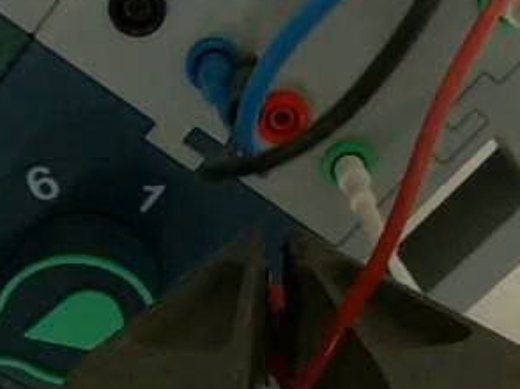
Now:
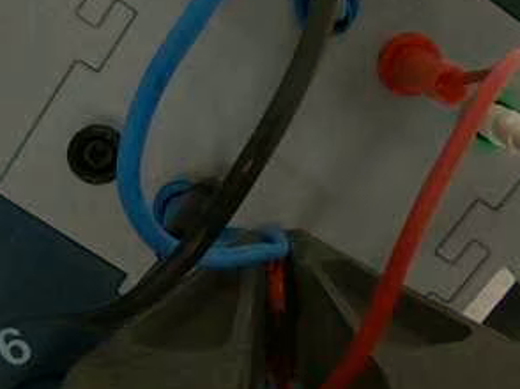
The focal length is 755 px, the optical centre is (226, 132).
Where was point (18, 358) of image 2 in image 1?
[47, 194]
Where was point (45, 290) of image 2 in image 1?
[76, 134]
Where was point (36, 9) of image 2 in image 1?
out of view
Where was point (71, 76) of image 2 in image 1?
out of view
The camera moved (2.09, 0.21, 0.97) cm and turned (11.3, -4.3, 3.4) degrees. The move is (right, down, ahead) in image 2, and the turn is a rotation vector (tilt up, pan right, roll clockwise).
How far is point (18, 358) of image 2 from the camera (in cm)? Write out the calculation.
Match in image 1: (47, 194)
Lens distortion: small
Corrected for the turn = (47, 194) rotated by (-11.3, 4.3, -3.4) degrees = (109, 356)
Shift in x = 109 − 18 = 91 px
Pixels from centre = 109 − 226 = -117 px
Depth = (focal length × move right − pixels from centre × move ahead) / shift = (755 × 2.09 − (-117) × 0.97) / 91 = (1577.95 − (-113.49)) / 91 = 1691.44 / 91 = 18.6 cm
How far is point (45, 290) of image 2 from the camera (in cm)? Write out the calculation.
Match in image 1: (76, 134)
Lens distortion: small
Corrected for the turn = (76, 134) rotated by (-11.3, 4.3, -3.4) degrees = (137, 291)
Shift in x = 137 − 45 = 92 px
Pixels from centre = 137 − 226 = -89 px
Depth = (focal length × move right − pixels from centre × move ahead) / shift = (755 × 2.09 − (-89) × 0.97) / 92 = (1577.95 − (-86.33)) / 92 = 1664.28 / 92 = 18.1 cm
